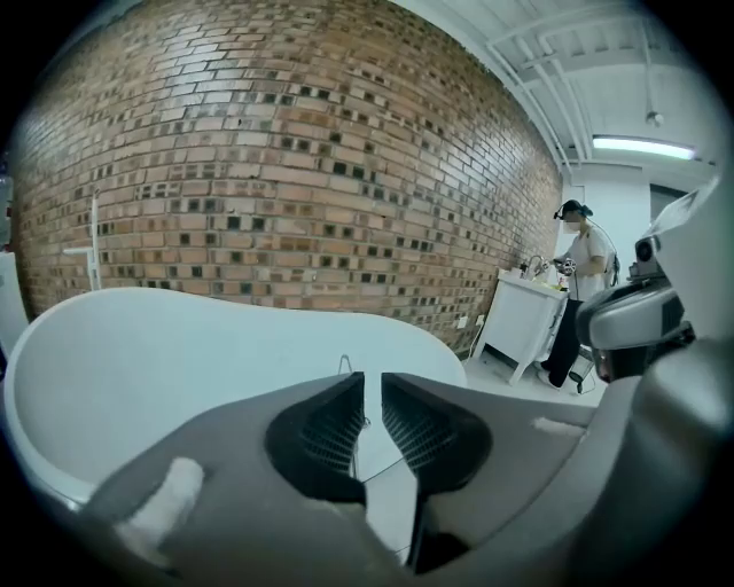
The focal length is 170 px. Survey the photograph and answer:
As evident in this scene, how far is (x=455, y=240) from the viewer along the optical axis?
908 millimetres

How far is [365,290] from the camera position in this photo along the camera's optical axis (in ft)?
2.565

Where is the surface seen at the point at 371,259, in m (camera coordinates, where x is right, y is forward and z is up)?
(0.005, 0.744, 0.127)

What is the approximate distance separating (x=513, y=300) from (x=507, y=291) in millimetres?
85

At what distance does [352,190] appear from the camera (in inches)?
24.34

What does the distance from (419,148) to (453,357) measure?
0.900m

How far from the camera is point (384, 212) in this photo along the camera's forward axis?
698 mm

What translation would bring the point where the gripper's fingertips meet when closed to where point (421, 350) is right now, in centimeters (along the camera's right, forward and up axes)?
(20.0, 55.2, -19.5)

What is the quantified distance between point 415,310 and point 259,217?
0.855 metres

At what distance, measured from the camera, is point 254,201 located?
497 mm

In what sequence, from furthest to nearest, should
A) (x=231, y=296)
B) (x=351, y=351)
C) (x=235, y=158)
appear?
(x=351, y=351)
(x=231, y=296)
(x=235, y=158)

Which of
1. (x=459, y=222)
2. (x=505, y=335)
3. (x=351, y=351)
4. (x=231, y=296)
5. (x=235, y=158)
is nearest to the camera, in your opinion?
(x=235, y=158)

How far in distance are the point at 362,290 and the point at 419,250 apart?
342mm

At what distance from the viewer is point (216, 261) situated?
1.648 feet

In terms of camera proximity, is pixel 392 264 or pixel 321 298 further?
pixel 392 264

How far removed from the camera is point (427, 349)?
65.3cm

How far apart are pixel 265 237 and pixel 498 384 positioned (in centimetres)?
173.1

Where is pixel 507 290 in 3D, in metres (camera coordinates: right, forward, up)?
(1.076, 1.150, -0.014)

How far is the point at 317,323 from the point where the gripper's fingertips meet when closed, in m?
0.637

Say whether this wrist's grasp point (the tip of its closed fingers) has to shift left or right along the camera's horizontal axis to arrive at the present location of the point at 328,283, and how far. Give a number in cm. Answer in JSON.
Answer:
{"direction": "left", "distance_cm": 17.9}

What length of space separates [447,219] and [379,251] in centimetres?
43.6

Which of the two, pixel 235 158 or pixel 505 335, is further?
pixel 505 335

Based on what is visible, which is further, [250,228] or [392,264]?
[392,264]

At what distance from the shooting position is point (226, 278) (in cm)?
53.4

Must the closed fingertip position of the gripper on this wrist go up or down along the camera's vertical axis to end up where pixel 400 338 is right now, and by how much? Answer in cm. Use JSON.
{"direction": "down", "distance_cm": 16.6}

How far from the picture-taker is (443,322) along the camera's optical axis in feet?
3.569

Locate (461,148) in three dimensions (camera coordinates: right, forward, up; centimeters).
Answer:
(50.4, 73.1, 77.5)
